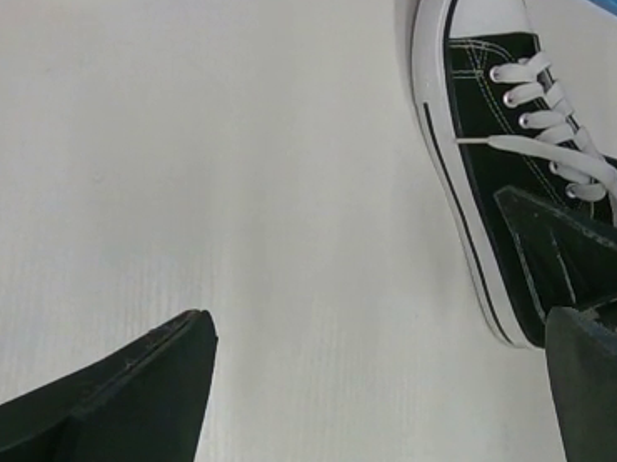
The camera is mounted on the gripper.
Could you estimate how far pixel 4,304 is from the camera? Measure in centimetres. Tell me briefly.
26.4 cm, roughly.

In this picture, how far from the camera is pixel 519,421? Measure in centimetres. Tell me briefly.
42.7 cm.

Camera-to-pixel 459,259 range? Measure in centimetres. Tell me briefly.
Somewhere near 40.8 cm.

